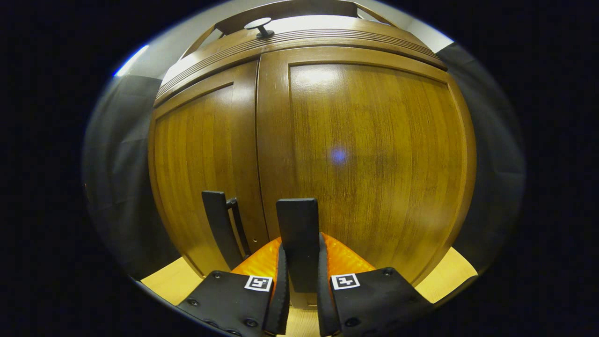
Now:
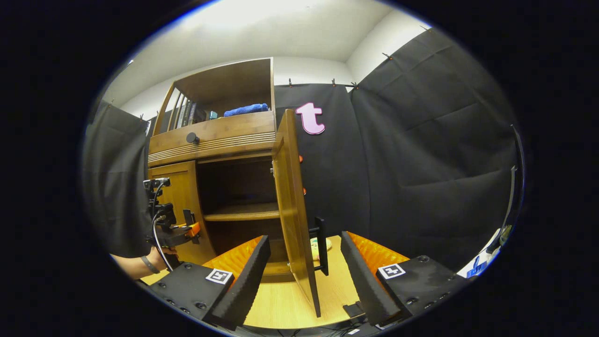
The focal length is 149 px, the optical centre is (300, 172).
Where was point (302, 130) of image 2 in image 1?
hidden
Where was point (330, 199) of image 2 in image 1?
hidden
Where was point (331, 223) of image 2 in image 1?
hidden
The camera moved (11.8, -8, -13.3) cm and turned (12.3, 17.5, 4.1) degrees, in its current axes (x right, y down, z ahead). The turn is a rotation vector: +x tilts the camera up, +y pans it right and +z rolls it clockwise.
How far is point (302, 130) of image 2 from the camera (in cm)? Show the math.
In image 1: hidden, so can't triangulate
Depth by eye ~ 61.1 cm
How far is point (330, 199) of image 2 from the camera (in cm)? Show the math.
In image 1: hidden, so can't triangulate
Depth by eye ~ 60.3 cm
